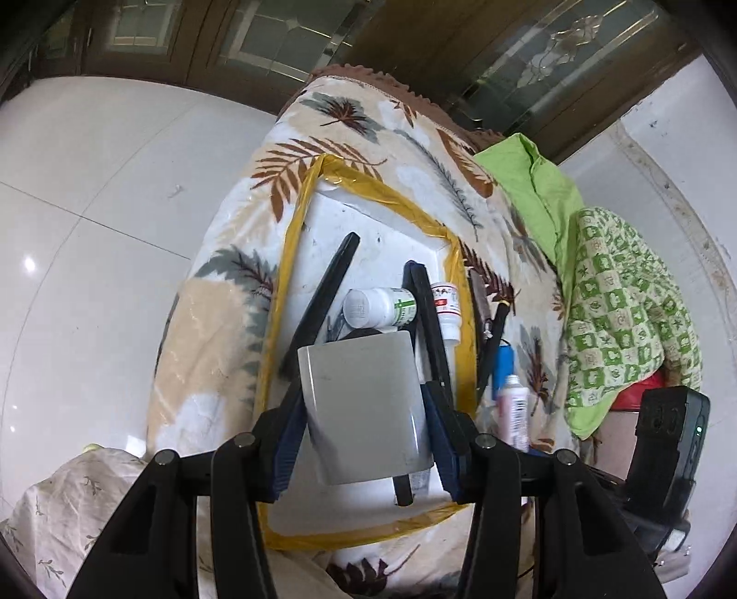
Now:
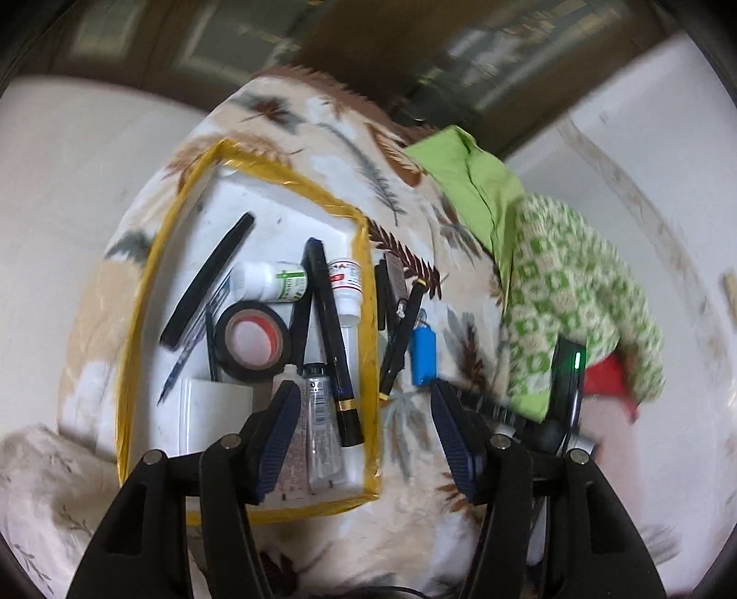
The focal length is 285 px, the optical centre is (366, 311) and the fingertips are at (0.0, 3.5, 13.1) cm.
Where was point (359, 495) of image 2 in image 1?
[451, 503]
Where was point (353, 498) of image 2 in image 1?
[450, 506]
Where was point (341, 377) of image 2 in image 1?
[448, 399]
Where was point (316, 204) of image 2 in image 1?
[413, 224]
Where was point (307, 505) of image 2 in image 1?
[420, 513]
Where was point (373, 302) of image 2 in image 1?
[471, 326]
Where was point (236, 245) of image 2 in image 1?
[344, 268]
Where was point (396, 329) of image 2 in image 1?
[483, 348]
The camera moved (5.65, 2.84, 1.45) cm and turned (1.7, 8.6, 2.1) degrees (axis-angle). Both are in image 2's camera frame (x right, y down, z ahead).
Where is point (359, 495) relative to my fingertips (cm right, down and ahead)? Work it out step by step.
Same point in image 1: (451, 503)
Lens distortion: too large to triangulate
Depth by eye ≈ 19.4 cm
Right of the camera ≈ -0.5 cm
Down from the camera ≈ 14.8 cm
From the fingertips = (right, down, depth) - fingertips = (-0.5, 14.8, 19.4) - (0.0, 3.5, 13.1) = (-0.5, 11.3, 6.3) cm
Would closing now pinch that exact spot? no
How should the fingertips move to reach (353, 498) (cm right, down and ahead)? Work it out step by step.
Same point in image 1: (450, 506)
Lens distortion: too large to triangulate
Depth by eye ≈ 18.7 cm
Right of the camera ≈ -1.0 cm
Down from the camera ≈ 14.6 cm
From the fingertips = (right, down, depth) - fingertips = (-1.0, 14.6, 18.7) - (0.0, 3.5, 13.1) = (-1.0, 11.1, 5.6) cm
Would closing now pinch that exact spot? no
